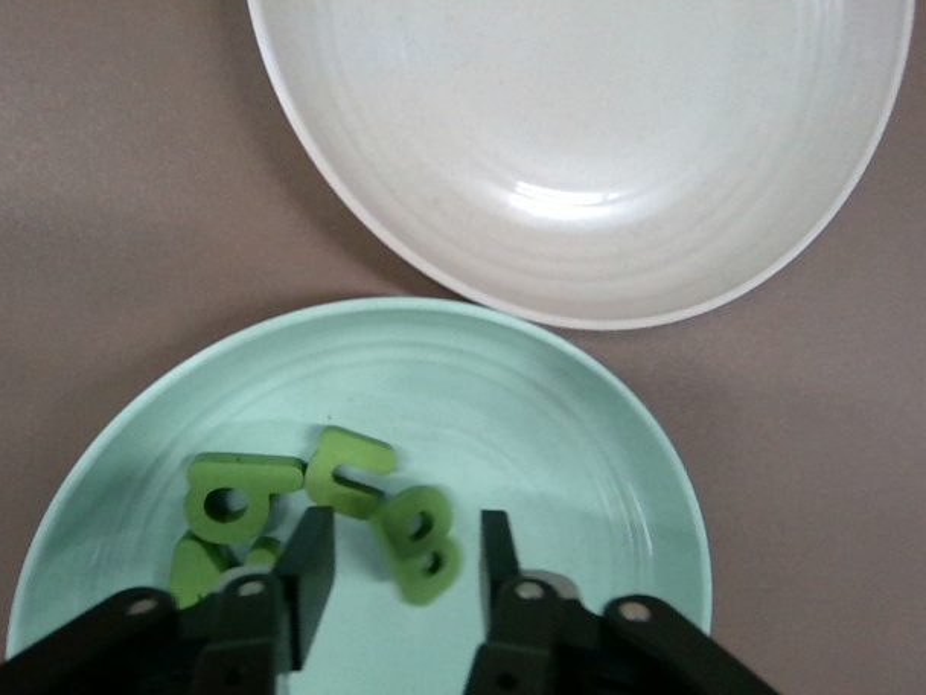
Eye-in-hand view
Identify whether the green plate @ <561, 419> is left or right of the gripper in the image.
right

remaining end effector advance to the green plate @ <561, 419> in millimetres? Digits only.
25

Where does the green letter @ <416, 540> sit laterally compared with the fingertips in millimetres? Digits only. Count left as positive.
-3

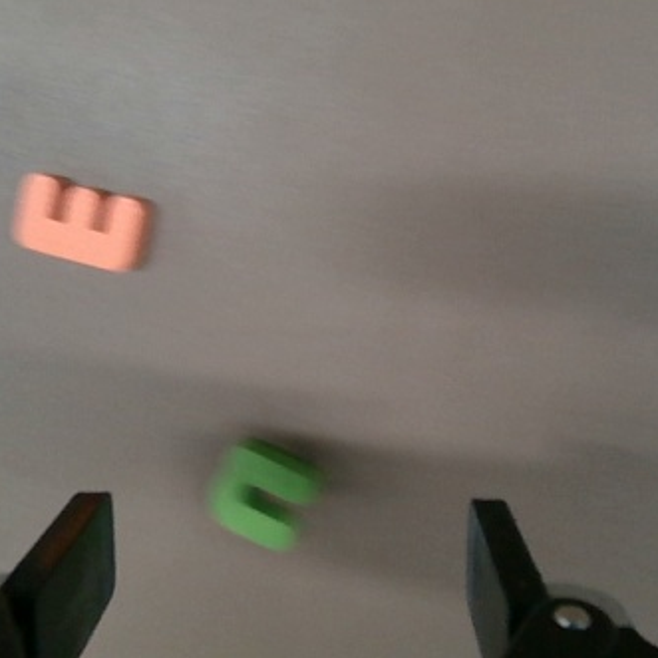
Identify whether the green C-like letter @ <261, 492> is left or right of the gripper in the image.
left

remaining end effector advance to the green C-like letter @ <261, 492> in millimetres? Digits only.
47

